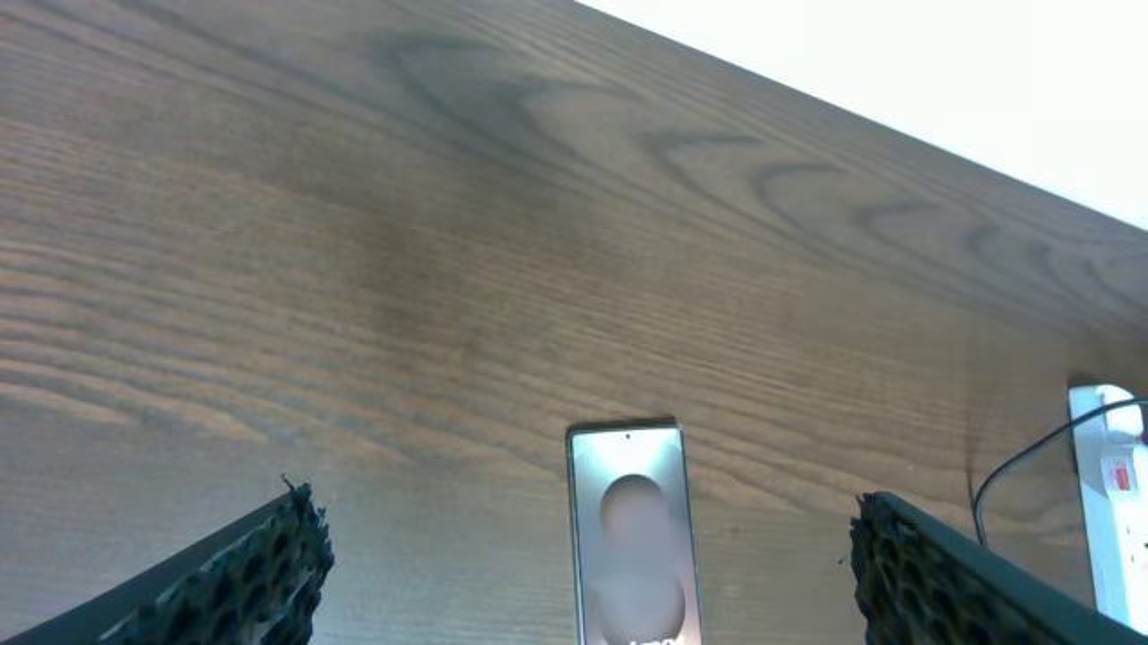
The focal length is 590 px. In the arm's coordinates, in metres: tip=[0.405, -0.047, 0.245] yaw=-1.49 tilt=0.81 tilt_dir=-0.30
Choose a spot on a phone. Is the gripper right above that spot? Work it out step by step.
Phone: at (635, 565)
Going straight down, the gripper lands at: (407, 498)
Gap right in the picture ≈ 0.134 m
Gap up in the picture ≈ -0.037 m
Picture right, in the arm's axes = (cos(yaw), sin(yaw)) = (cos(-1.49), sin(-1.49)) = (0.081, -0.997)
Picture up, in the arm's axes = (-sin(yaw), cos(yaw)) = (0.997, 0.081)
Move = gap right × picture right + gap up × picture up = 0.134 × (0.081, -0.997) + (-0.037) × (0.997, 0.081) = (-0.026, -0.137) m
New position = tip + move = (0.405, -0.047) + (-0.026, -0.137) = (0.379, -0.184) m
Distance to move = √((-0.026)² + (-0.137)²) = 0.139 m
Lined up (within 0.02 m)? 0.139 ≥ 0.02, so no
